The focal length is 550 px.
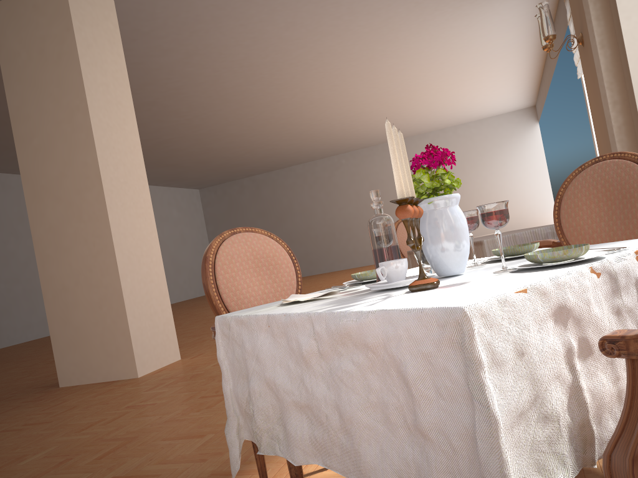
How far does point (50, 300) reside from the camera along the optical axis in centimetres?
509

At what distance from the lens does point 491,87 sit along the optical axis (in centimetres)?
1370

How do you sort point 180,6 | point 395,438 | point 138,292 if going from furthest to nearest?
point 180,6
point 138,292
point 395,438

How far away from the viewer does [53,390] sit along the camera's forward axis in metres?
5.00

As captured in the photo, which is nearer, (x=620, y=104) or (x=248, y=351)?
(x=248, y=351)

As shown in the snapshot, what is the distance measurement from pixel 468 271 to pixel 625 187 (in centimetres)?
83

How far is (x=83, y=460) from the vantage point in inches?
106

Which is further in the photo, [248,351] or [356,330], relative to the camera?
[248,351]

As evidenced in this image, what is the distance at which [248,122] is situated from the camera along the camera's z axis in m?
12.6

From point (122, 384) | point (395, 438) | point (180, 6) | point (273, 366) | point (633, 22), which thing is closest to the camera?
point (395, 438)

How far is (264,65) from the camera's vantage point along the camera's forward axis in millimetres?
9159

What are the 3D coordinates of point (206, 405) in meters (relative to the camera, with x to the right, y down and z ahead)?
(-0.68, 0.97, 3.34)

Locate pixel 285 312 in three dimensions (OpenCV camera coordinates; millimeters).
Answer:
(-67, 136, 1118)

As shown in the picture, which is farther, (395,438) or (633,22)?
(633,22)

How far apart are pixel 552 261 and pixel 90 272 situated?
4631 millimetres

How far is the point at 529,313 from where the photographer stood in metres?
0.82

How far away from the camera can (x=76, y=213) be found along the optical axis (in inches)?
195

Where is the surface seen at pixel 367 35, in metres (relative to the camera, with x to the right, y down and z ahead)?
(0.77, -3.32, 8.70)

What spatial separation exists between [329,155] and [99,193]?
14.7m

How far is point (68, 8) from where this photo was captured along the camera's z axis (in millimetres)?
4854

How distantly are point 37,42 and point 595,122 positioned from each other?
4781 millimetres

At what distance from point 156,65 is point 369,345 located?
329 inches

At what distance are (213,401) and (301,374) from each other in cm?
252
